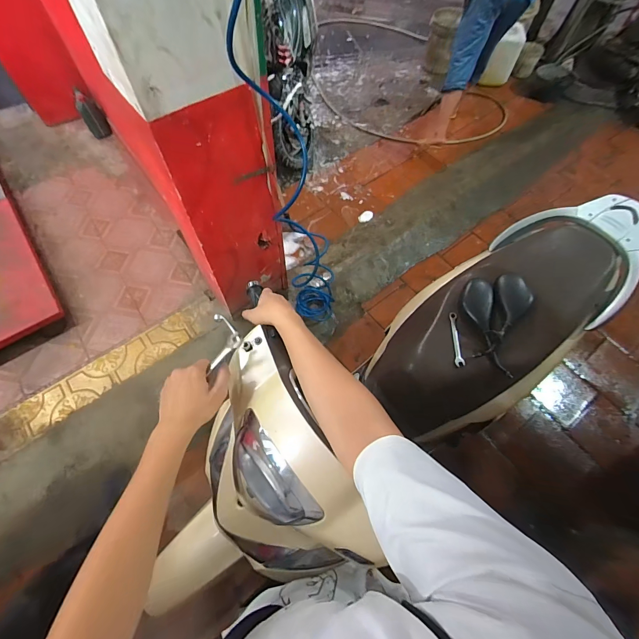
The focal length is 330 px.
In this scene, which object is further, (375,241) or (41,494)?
(375,241)

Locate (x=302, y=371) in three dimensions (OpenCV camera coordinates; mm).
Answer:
(-27, 82, 532)

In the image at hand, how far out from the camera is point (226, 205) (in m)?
1.120

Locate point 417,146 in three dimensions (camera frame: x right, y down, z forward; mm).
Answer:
(683, -1208, 2333)

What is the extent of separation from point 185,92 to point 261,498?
2.986ft

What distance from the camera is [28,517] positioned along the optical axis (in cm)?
130.1

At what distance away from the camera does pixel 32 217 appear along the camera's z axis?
1961 millimetres

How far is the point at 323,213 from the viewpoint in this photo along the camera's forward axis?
7.187 ft

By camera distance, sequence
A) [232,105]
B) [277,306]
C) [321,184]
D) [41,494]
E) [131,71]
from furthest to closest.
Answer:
[321,184] > [41,494] > [232,105] > [131,71] > [277,306]

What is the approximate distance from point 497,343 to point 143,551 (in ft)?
2.704

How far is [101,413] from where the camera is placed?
1493 mm

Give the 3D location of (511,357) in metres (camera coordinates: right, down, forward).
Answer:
(0.630, 0.125, 1.098)

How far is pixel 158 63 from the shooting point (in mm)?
726

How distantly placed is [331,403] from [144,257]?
181.6cm

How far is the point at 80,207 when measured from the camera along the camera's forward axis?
202.5cm

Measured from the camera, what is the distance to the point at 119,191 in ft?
6.936

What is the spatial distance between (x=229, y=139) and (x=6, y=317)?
4.819ft

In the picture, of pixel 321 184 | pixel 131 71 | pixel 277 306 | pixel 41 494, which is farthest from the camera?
pixel 321 184

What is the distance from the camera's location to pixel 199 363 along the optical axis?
1.744ft

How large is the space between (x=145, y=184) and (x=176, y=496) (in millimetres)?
1878

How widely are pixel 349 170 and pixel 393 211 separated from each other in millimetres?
511

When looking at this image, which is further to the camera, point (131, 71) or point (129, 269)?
point (129, 269)
